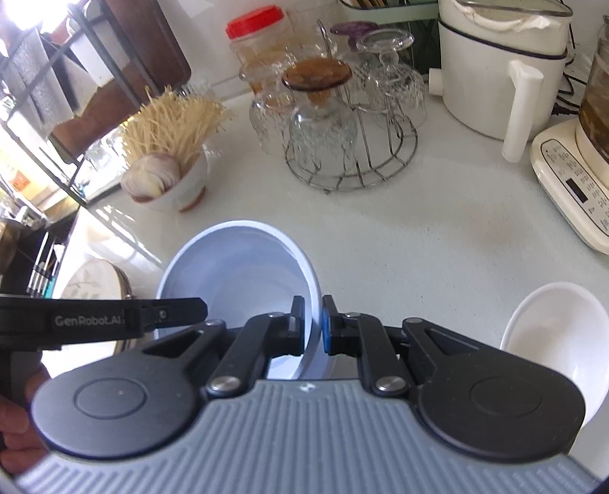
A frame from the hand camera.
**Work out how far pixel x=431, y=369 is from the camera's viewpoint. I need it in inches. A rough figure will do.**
About 2 inches.

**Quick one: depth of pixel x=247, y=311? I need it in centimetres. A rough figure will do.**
Roughly 18 centimetres from the viewpoint.

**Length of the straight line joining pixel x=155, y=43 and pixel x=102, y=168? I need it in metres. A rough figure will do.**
Close to 0.31 metres.

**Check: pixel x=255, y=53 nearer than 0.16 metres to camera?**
no

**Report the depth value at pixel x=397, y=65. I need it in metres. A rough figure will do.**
It's 0.24 metres away.

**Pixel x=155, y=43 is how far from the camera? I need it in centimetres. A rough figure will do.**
Depth: 32 centimetres.

